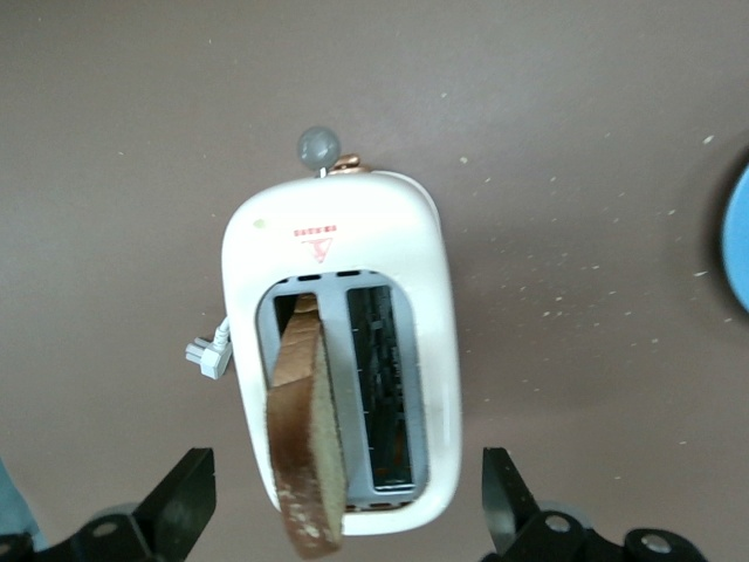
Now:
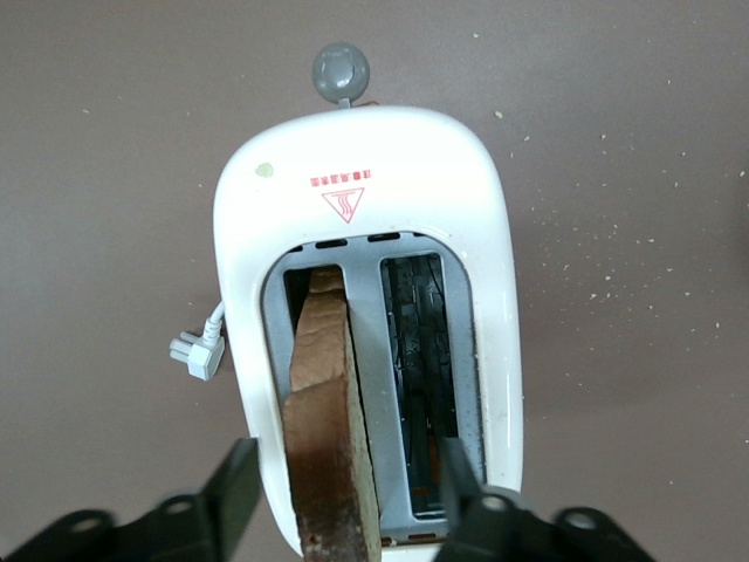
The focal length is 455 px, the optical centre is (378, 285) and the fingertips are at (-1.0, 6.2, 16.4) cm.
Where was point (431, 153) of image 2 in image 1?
[382, 213]
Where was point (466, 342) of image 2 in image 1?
[411, 354]
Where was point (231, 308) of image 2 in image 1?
[234, 323]
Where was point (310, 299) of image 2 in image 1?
[294, 318]
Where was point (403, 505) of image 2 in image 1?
[365, 479]
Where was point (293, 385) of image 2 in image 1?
[274, 383]
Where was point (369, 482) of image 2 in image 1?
[335, 459]
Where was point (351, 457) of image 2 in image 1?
[310, 433]
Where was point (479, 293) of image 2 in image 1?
[420, 317]
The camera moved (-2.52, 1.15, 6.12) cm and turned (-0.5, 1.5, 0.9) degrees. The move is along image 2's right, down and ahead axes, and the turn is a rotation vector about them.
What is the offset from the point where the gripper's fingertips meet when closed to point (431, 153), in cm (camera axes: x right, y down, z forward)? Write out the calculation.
Same point in image 1: (382, 213)
Lens distortion: small
Without the rotation = (382, 213) rotated by (0.5, -1.5, -0.9) degrees = (369, 209)
Shift in x = 369 − 431 = -62 px
Pixels from centre = 369 − 378 = -9 px
Depth = (focal length × move right − pixels from centre × move ahead) ÷ shift = (455 × (-2.52) − (-9) × 6.12) ÷ (-62) = (-1146.6 − (-55.08)) ÷ (-62) = -1091.52 ÷ (-62) = 17.6 cm
Right of the camera = (x − centre x) × depth ÷ focal length = (431 − 378) × 17.6 ÷ 455 = 2.1 cm
Down from the camera = (y − centre y) × depth ÷ focal length = (153 − 285) × 17.6 ÷ 455 = -5.1 cm
Offset = (right, down, depth) − fingertips = (2.1, -5.1, 17.6) − (-1.0, 6.2, 16.4) = (3.1, -11.3, 1.2) cm
Is that point where the fingertips would close? no
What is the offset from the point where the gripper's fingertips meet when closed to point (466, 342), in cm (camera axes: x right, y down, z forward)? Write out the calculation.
Same point in image 1: (411, 354)
Lens distortion: small
Without the rotation = (411, 354) rotated by (0.5, -1.5, -0.9) degrees = (400, 349)
Shift in x = 400 − 466 = -66 px
Pixels from centre = 400 − 378 = 22 px
Depth = (focal length × move right − pixels from centre × move ahead) ÷ shift = (455 × (-2.52) − 22 × 6.12) ÷ (-66) = (-1146.6 − 134.64) ÷ (-66) = -1281.24 ÷ (-66) = 19.4 cm
Right of the camera = (x − centre x) × depth ÷ focal length = (466 − 378) × 19.4 ÷ 455 = 3.8 cm
Down from the camera = (y − centre y) × depth ÷ focal length = (342 − 285) × 19.4 ÷ 455 = 2.4 cm
Offset = (right, down, depth) − fingertips = (3.8, 2.4, 19.4) − (-1.0, 6.2, 16.4) = (4.8, -3.8, 3.0) cm
Is that point where the fingertips would close? no
